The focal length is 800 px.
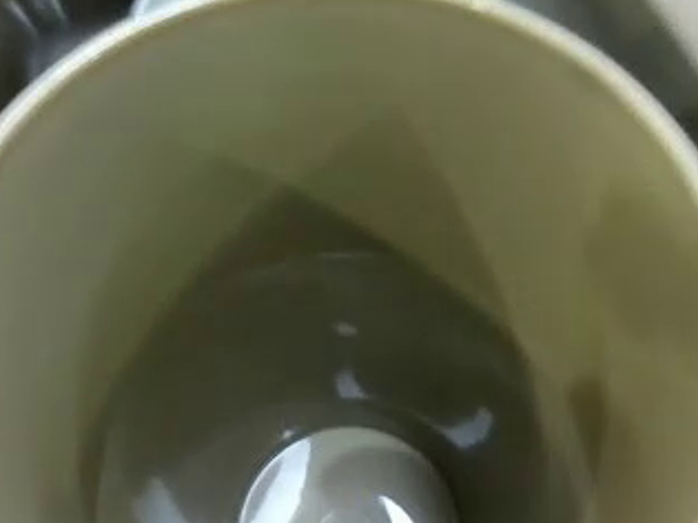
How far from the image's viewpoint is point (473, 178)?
0.125 m

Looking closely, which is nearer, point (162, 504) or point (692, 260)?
point (692, 260)

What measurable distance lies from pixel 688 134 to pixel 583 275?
0.218 metres

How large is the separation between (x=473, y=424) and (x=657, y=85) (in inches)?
8.81

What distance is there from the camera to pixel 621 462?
115 millimetres

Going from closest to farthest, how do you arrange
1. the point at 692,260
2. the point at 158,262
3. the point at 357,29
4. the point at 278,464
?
the point at 692,260
the point at 357,29
the point at 158,262
the point at 278,464

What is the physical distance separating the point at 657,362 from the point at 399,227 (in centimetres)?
5.2

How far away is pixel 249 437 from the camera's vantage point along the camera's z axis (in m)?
0.155

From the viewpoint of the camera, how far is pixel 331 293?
0.151m

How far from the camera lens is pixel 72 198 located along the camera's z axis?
109 mm

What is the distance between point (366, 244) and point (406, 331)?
0.76 inches

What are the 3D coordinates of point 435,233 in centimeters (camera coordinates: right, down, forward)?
(1.5, -0.5, 13.8)

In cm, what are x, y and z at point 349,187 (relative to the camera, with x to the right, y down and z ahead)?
(0.0, -1.2, 13.5)

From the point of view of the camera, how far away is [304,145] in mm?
127

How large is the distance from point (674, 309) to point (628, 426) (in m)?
0.023

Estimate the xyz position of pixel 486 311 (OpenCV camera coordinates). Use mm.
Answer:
(24, 9, 142)

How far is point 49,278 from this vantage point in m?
0.111

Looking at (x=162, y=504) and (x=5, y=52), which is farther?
(x=5, y=52)

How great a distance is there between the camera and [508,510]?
14.2cm

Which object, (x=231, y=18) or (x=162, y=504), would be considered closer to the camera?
(x=231, y=18)

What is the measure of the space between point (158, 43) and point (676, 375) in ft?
0.268

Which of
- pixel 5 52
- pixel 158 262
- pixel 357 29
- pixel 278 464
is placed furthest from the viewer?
pixel 5 52

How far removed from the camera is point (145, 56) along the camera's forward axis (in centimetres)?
10.5
